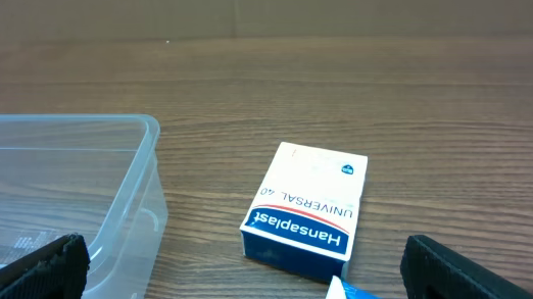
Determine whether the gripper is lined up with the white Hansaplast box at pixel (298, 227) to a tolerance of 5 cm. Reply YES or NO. NO
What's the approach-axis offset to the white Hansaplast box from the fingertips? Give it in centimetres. 11.9
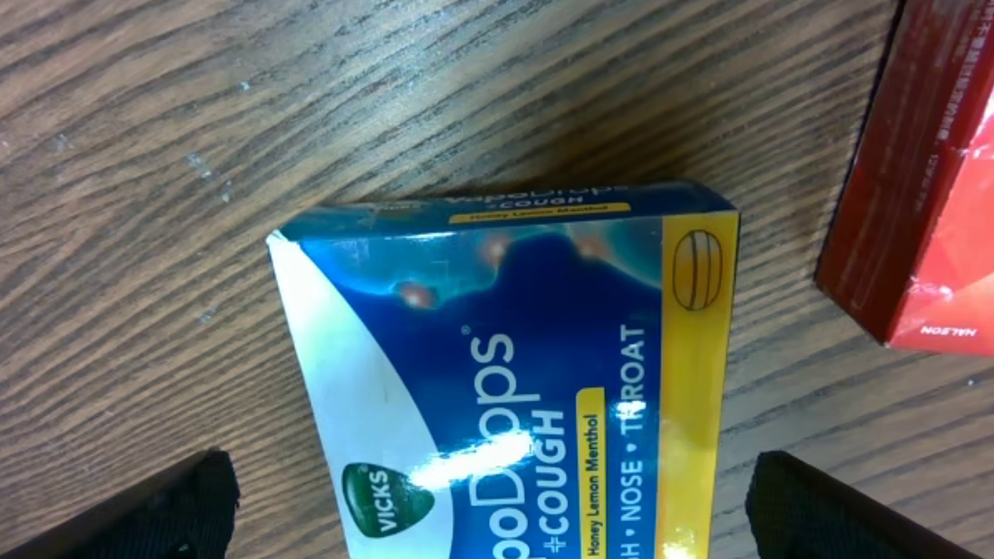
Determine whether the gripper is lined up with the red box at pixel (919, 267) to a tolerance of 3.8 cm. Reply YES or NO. NO
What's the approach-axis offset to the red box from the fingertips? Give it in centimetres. 1.1
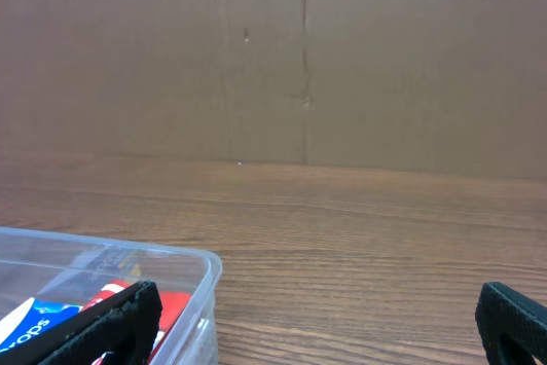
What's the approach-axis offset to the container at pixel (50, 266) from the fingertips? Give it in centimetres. 15.5
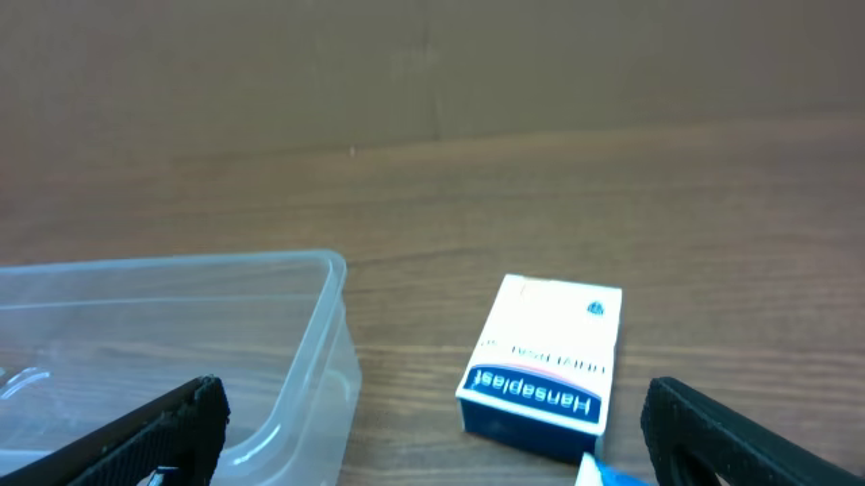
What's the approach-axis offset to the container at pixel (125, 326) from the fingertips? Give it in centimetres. 20.1
